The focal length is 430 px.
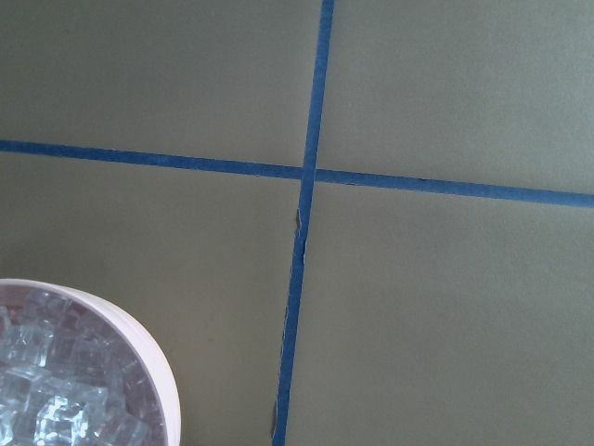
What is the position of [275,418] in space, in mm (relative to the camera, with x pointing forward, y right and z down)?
(336, -18, 154)

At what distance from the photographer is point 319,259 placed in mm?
340

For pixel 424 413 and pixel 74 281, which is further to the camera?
pixel 74 281

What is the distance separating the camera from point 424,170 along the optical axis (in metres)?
0.338

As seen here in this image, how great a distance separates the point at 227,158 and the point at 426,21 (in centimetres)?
19.4

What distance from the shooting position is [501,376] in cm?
32.5

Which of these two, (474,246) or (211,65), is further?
(211,65)

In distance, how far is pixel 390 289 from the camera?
0.335 metres

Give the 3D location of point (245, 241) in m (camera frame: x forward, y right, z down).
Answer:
(0.346, -0.042, 0.016)

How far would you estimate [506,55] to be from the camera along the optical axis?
1.107 feet

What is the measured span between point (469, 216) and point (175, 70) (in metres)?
0.266

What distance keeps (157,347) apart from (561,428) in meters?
0.303

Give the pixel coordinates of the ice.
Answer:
(55,390)

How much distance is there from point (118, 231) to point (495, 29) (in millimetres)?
345

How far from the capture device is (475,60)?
0.339 meters

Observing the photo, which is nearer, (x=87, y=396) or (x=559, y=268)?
(x=87, y=396)

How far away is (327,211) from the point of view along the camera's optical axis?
1.122 feet

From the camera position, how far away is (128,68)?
0.361 meters
